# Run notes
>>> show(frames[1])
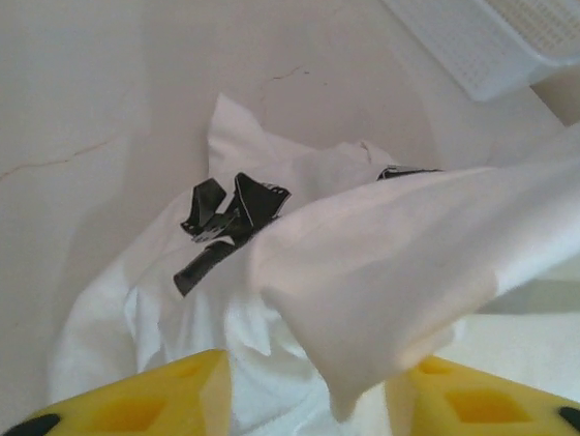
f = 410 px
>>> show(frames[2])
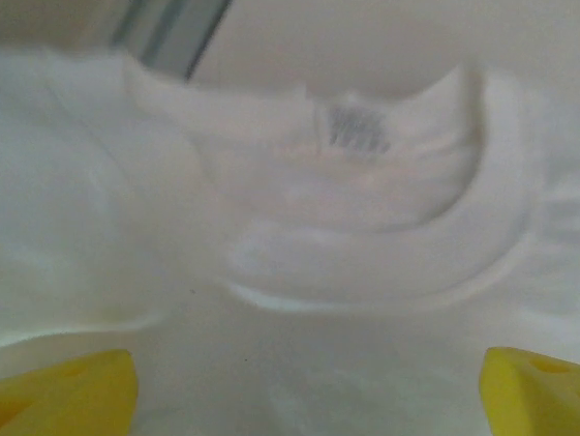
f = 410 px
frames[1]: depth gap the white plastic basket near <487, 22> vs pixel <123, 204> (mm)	166
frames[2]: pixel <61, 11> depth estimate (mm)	231
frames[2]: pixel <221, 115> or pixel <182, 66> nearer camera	pixel <221, 115>
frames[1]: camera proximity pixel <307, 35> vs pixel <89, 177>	pixel <89, 177>
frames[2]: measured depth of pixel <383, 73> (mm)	231
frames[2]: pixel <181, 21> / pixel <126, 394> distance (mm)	231
